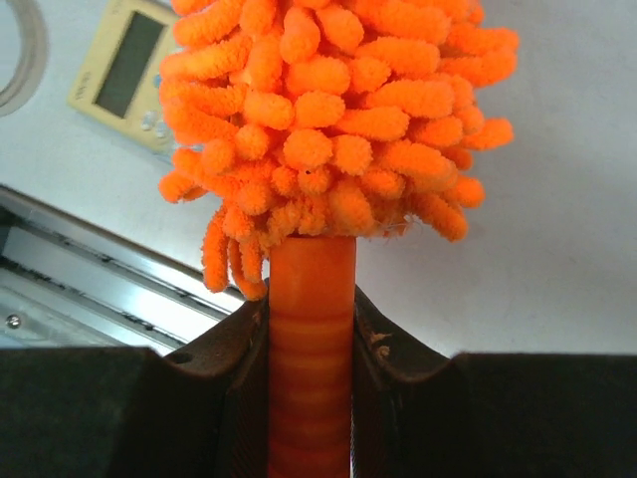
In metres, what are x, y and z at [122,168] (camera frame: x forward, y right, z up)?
(0.250, -0.124, 0.047)

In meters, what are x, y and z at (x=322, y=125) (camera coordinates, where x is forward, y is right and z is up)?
(0.092, 0.001, 0.027)

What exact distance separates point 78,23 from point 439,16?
255 millimetres

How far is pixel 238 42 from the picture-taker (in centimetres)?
9.6

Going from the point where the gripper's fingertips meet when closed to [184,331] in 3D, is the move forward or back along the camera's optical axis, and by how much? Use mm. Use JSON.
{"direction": "forward", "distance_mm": 103}

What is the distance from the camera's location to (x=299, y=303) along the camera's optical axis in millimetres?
107

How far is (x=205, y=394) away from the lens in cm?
6.1

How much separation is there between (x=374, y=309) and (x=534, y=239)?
15.0 centimetres

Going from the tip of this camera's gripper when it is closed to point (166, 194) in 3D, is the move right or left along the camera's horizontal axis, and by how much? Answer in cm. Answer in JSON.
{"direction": "left", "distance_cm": 3.9}

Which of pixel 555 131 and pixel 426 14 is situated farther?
pixel 555 131

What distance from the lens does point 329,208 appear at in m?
0.100

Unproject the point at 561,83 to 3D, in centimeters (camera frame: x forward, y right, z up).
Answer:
(21.7, 13.6, 8.9)

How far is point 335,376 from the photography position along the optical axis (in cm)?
10.9

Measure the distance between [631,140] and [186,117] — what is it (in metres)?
0.239

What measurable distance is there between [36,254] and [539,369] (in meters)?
0.308

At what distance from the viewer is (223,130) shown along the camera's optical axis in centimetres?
9.8

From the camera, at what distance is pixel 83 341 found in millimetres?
259

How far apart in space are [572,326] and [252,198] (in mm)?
215

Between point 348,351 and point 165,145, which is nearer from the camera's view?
point 348,351

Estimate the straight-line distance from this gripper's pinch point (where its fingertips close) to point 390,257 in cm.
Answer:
9.6

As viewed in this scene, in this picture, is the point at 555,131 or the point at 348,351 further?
the point at 555,131

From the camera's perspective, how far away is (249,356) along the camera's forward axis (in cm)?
9.3

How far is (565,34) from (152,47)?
0.765ft

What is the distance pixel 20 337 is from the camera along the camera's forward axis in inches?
10.36

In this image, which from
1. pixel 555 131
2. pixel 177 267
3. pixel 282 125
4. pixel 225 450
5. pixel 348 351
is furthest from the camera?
pixel 177 267

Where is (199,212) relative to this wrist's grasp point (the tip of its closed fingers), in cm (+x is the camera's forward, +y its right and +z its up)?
(9.6, -7.2, 3.6)

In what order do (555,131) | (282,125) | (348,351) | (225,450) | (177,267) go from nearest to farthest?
(225,450) < (282,125) < (348,351) < (555,131) < (177,267)
